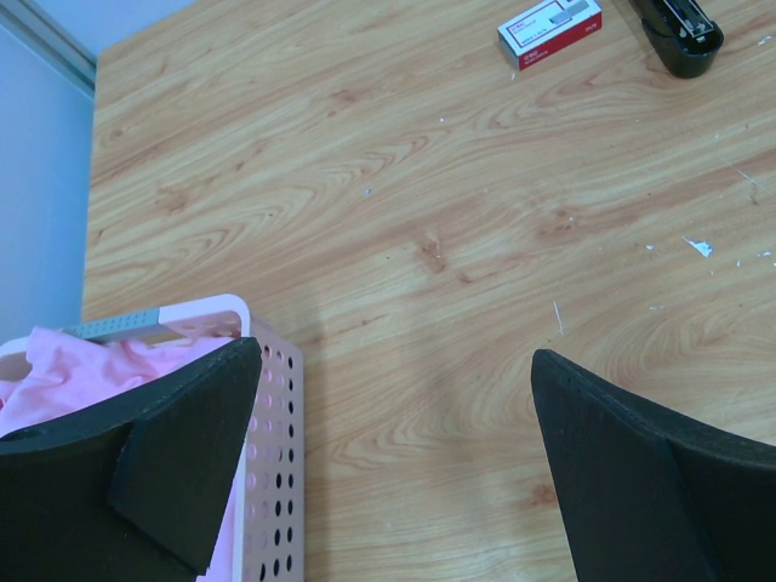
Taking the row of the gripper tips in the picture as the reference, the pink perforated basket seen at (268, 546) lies below it.
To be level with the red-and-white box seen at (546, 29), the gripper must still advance 12.0 in.
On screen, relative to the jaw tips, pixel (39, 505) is lower.
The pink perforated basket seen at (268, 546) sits 6.6 in from the gripper's fingertips.
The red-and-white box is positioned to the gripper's right.
